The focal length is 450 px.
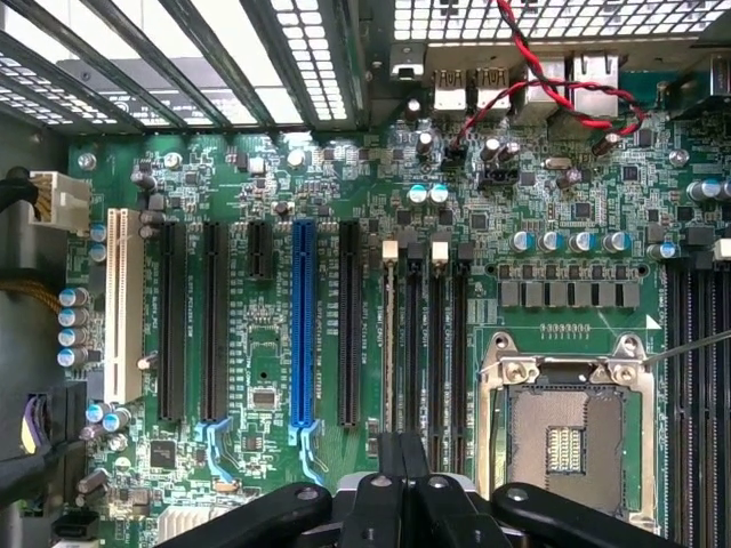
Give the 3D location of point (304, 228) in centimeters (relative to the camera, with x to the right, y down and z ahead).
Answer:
(-2.7, -2.2, 19.9)

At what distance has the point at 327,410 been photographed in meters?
0.204

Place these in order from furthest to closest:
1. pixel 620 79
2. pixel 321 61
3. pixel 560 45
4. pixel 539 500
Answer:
pixel 620 79, pixel 560 45, pixel 321 61, pixel 539 500

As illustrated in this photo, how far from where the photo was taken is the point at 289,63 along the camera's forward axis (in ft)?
0.475

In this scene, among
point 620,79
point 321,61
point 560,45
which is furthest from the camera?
point 620,79

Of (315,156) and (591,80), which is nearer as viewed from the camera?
(591,80)

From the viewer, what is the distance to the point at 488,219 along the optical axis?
20.2 centimetres

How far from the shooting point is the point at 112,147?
212mm

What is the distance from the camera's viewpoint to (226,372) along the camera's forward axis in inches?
8.11

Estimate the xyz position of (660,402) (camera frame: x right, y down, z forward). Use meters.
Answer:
(0.130, 0.054, 0.196)

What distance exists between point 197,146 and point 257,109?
0.044m

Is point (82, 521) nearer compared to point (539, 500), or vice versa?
point (539, 500)

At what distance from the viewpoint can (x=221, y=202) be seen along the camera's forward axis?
0.686 feet

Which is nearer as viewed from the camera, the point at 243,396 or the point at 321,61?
the point at 321,61

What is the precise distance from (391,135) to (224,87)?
7.6 cm

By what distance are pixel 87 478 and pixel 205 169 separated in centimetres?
15.1

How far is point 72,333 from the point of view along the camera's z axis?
0.202 meters

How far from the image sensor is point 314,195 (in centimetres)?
20.7

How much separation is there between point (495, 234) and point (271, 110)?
0.111 meters

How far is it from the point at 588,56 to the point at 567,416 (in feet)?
0.486

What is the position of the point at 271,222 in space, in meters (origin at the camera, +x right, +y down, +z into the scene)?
(-0.043, -0.026, 0.207)

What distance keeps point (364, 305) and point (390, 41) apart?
4.25 inches

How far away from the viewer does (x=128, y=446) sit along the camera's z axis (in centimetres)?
20.9
